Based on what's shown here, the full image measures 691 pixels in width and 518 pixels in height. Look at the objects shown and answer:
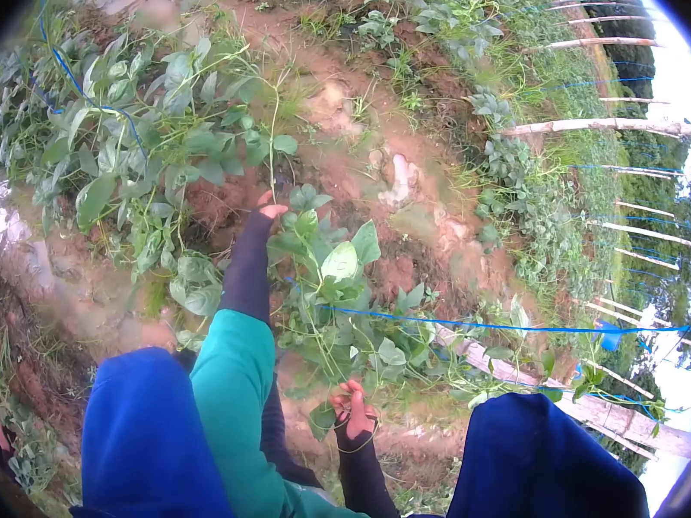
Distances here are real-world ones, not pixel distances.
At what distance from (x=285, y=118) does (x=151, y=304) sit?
0.785m

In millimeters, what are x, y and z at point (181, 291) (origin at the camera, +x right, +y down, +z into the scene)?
(-375, 73, 522)

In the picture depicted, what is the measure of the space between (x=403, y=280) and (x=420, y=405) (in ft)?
2.812

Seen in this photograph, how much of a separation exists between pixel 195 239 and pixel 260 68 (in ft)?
1.904

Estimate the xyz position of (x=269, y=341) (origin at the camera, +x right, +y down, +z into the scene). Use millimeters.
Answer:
(-104, 113, 342)

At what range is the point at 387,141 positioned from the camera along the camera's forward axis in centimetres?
102.6

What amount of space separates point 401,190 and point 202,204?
788 mm

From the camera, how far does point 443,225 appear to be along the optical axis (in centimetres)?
127.3

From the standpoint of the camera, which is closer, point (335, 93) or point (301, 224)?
point (301, 224)

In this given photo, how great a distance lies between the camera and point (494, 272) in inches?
59.51

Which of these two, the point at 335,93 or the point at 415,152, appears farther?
the point at 415,152

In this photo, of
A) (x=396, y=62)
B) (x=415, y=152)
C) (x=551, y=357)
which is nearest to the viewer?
(x=551, y=357)

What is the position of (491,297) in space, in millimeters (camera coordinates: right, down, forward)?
(938, 244, 1519)

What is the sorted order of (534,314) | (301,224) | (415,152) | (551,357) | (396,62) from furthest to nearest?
(534,314)
(415,152)
(396,62)
(301,224)
(551,357)

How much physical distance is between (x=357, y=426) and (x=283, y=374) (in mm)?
662

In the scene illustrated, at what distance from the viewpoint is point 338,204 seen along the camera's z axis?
884mm

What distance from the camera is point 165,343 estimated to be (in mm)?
775

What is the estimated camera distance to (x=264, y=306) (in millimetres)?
404

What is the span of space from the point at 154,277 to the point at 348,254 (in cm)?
67.8

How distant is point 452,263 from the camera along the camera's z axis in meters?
1.339

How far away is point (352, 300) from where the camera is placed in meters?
0.447

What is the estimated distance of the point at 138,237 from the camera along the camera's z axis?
0.320 meters
